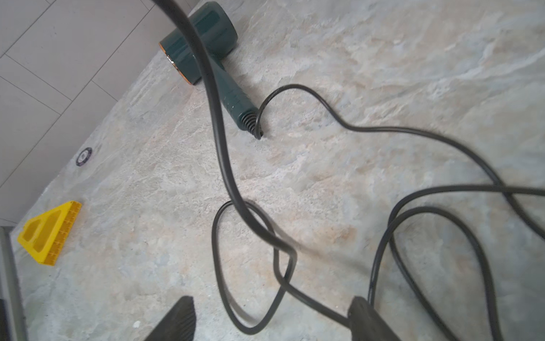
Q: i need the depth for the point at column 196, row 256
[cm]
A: 27.2 centimeters
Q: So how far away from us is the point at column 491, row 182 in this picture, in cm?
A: 18.8 centimeters
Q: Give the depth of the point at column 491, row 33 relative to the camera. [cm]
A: 24.1 centimeters
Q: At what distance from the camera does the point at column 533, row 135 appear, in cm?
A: 18.9 centimeters
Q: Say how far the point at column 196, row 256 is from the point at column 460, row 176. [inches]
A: 10.3 inches
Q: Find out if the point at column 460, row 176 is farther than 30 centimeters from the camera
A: No
